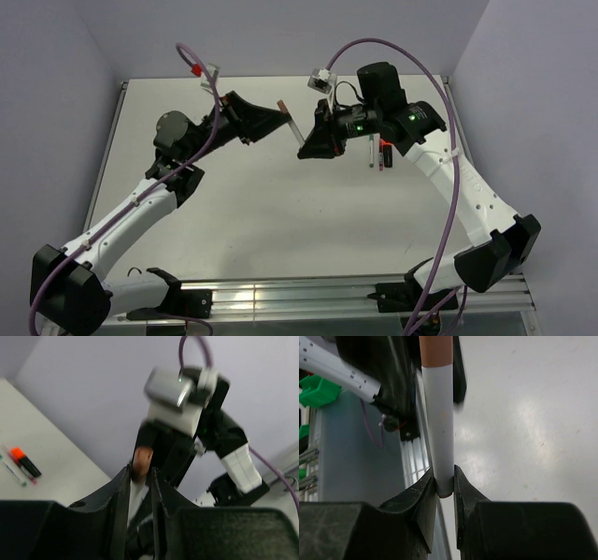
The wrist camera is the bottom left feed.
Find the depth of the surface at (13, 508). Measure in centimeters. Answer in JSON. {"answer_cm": 3.3}
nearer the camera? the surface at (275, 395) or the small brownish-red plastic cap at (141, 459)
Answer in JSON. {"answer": "small brownish-red plastic cap at (141, 459)"}
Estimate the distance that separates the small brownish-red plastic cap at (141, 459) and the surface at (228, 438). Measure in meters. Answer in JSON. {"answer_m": 0.197}
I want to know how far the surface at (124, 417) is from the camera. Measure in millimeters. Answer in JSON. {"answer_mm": 745}
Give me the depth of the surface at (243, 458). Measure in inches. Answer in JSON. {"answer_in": 14.0}
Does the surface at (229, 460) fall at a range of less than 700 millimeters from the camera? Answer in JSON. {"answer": true}
